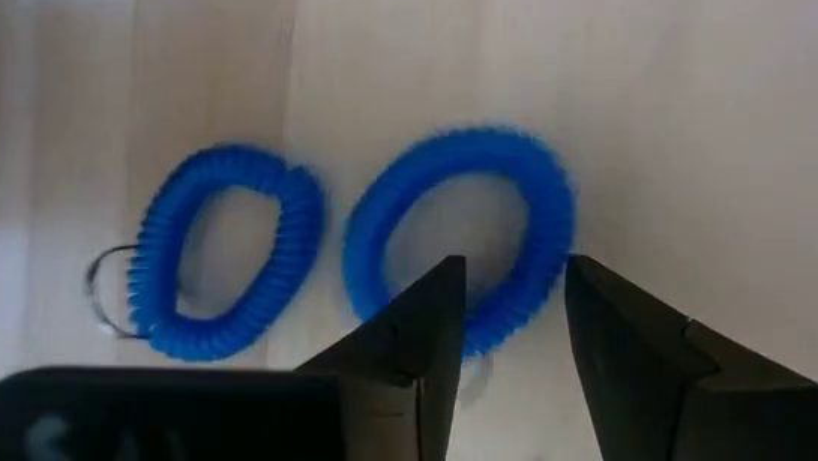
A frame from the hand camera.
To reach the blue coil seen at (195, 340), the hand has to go left.
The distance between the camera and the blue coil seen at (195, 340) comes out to 12 cm.
